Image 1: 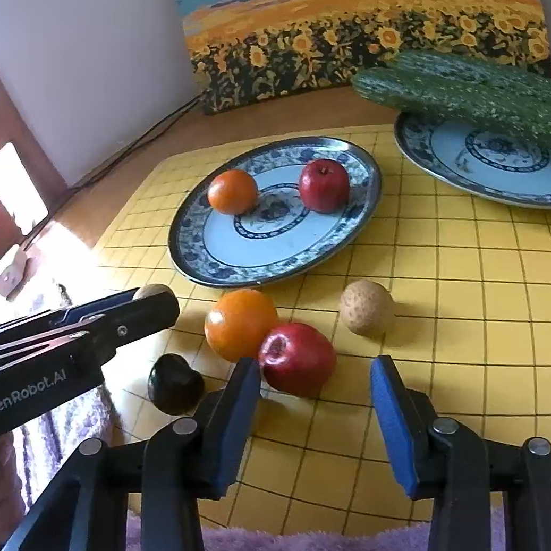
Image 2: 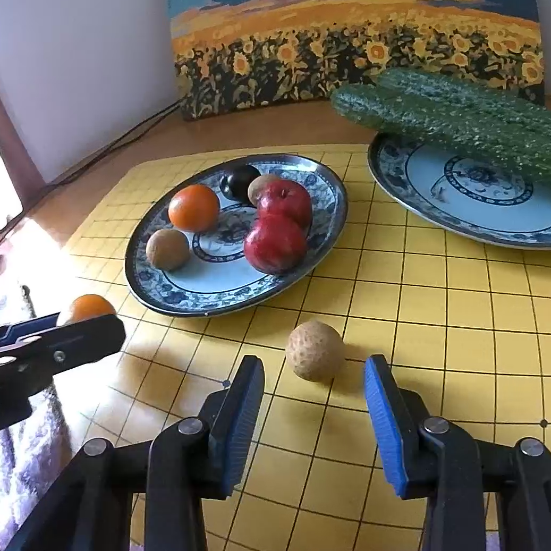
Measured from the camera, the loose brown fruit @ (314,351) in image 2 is 12.3 centimetres away.
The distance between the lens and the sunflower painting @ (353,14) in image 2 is 29.4 centimetres.
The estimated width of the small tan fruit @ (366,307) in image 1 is 2.4 centimetres.
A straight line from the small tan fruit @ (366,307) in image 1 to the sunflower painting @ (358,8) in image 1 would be 38.3 centimetres long.
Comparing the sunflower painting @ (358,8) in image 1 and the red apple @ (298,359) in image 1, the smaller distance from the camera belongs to the red apple.
